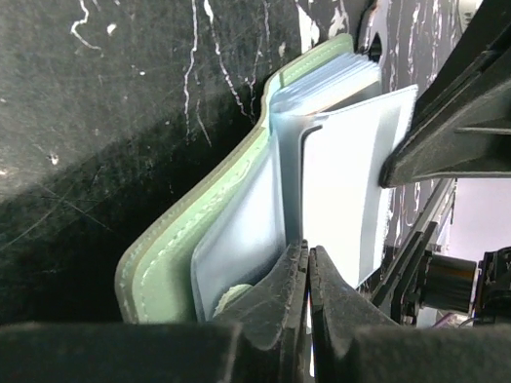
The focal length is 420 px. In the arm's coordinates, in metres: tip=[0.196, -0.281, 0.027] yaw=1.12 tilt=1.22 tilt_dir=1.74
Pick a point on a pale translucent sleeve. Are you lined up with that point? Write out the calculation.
Pale translucent sleeve: at (343, 188)
Going straight down, the gripper lands at: (263, 244)
Gap right in the picture ≈ 0.017 m
Gap up in the picture ≈ 0.020 m
Picture right, in the arm's axes = (cos(yaw), sin(yaw)) = (cos(1.12), sin(1.12)) = (0.436, 0.900)
Picture up, in the arm's axes = (-sin(yaw), cos(yaw)) = (-0.900, 0.436)
Move = gap right × picture right + gap up × picture up = 0.017 × (0.436, 0.900) + 0.020 × (-0.900, 0.436) = (-0.011, 0.024) m
Target = tip + move = (0.196, -0.281) + (-0.011, 0.024) = (0.185, -0.257) m
Length of the move = √((-0.011)² + 0.024²) = 0.026 m
Lined up (within 0.02 m)? 0.026 ≥ 0.02, so no
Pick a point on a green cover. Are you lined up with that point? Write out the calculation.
Green cover: at (153, 277)
Going straight down, the gripper lands at: (263, 244)
Gap right in the picture ≈ -0.064 m
Gap up in the picture ≈ 0.019 m (measured in the arm's xy plane; from this camera angle, the point appears below the landing spot)
Picture right, in the arm's axes = (cos(yaw), sin(yaw)) = (cos(1.12), sin(1.12)) = (0.436, 0.900)
Picture up, in the arm's axes = (-sin(yaw), cos(yaw)) = (-0.900, 0.436)
Move = gap right × picture right + gap up × picture up = -0.064 × (0.436, 0.900) + 0.019 × (-0.900, 0.436) = (-0.045, -0.049) m
Target = tip + move = (0.196, -0.281) + (-0.045, -0.049) = (0.151, -0.330) m
Length of the move = √((-0.045)² + (-0.049)²) = 0.067 m
Lined up (within 0.02 m)? 0.067 ≥ 0.02, so no
